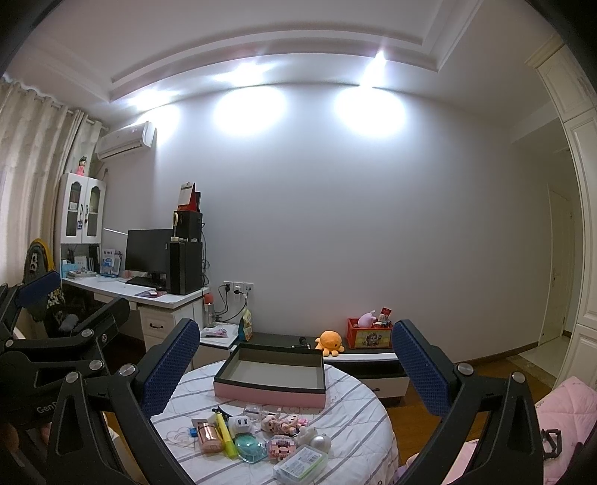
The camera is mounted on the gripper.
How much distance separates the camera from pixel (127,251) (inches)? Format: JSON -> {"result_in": 64.9}
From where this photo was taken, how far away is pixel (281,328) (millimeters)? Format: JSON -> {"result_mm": 1712}
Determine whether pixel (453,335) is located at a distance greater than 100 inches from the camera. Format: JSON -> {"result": false}
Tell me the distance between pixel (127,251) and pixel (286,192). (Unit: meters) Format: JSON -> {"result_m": 1.472}
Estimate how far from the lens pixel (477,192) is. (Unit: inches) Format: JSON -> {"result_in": 60.9}
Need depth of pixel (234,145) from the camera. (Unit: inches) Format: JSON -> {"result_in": 67.4}
